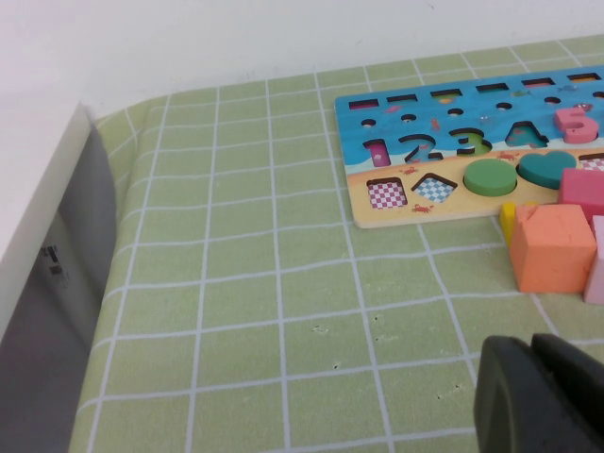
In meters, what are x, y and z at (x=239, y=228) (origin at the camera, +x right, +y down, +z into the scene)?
(-0.048, -0.002, 0.424)

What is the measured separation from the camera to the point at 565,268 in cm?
32.5

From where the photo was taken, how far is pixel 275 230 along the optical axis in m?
0.417

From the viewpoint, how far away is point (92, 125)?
0.638 meters

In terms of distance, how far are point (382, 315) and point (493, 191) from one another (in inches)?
5.15

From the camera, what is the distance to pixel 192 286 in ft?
1.245

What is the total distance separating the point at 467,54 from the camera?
2.017 ft

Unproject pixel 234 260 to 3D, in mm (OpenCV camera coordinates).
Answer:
(-48, 19, 396)

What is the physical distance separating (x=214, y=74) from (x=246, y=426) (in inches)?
17.09

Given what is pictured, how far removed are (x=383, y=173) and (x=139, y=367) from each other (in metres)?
0.228

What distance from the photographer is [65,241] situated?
65.5 centimetres

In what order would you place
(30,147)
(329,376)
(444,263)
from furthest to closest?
(30,147)
(444,263)
(329,376)

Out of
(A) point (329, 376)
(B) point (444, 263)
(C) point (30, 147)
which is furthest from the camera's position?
(C) point (30, 147)

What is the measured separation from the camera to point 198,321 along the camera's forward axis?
353 mm

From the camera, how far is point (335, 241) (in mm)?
399

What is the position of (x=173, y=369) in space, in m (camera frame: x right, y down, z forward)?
(-0.074, 0.078, 0.326)

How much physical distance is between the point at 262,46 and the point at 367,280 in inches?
13.54

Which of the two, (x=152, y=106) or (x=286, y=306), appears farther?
(x=152, y=106)

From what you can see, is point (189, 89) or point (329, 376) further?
point (189, 89)

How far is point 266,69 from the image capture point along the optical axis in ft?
2.050

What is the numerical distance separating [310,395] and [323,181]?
20.2 cm

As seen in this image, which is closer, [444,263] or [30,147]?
[444,263]

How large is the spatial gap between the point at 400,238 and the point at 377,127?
145 mm
